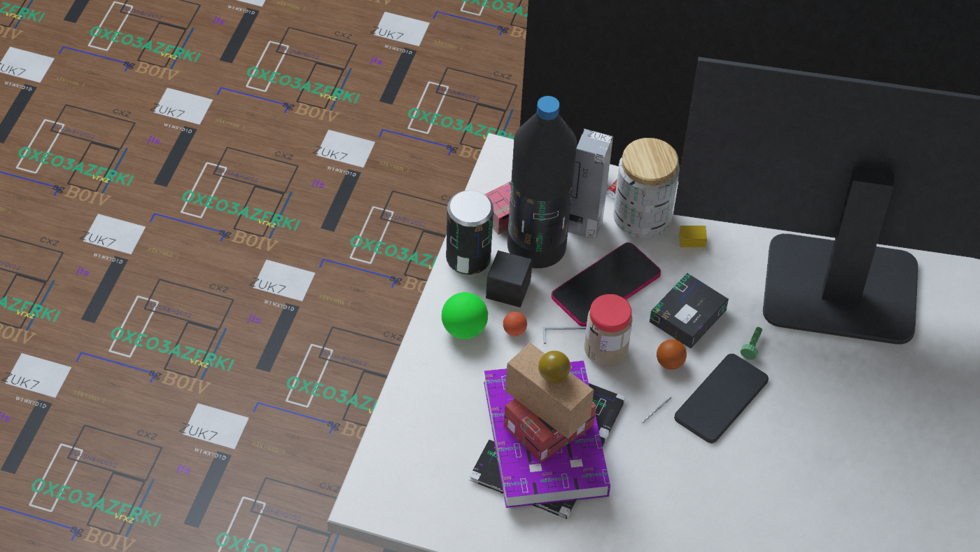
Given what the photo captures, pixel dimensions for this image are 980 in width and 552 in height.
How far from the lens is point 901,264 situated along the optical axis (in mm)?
3140

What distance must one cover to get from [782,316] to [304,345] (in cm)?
125.9

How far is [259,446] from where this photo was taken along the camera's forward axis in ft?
12.865

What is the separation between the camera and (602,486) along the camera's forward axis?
285.9cm

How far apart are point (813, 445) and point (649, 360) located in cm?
26.1

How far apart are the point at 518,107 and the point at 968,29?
4.772 ft

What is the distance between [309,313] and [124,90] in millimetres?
699

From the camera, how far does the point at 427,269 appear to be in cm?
418.2

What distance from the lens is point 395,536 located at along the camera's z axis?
112.01 inches

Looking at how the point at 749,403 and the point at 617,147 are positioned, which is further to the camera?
the point at 617,147

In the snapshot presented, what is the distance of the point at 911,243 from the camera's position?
9.862 feet

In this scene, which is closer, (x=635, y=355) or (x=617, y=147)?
(x=635, y=355)

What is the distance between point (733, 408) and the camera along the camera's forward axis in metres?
2.978

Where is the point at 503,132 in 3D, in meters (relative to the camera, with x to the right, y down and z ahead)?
(0.028, -0.298, 4.405)

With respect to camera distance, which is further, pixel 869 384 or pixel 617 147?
pixel 617 147

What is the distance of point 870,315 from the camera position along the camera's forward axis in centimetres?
308.1

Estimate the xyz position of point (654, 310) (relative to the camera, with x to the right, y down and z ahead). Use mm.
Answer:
(236, 50, 3050)
